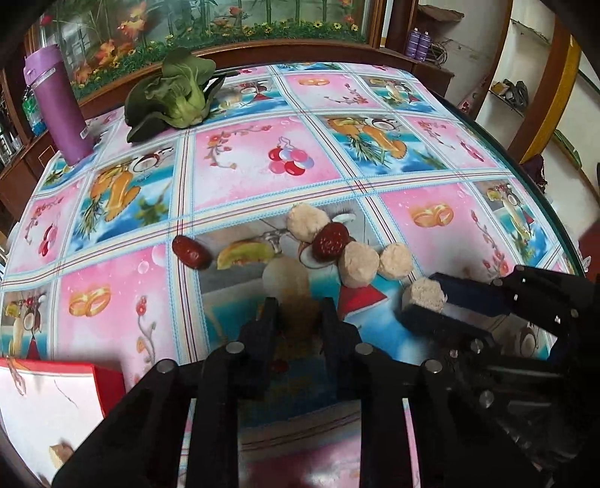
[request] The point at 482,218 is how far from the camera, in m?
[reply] 0.177 m.
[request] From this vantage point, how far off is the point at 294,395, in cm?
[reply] 10.2 cm.
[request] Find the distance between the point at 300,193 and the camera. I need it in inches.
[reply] 6.9 in.
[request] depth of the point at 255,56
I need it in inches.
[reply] 30.7 in.
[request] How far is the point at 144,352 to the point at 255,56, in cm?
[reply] 116.1 cm.
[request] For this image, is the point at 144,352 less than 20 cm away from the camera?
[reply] Yes.
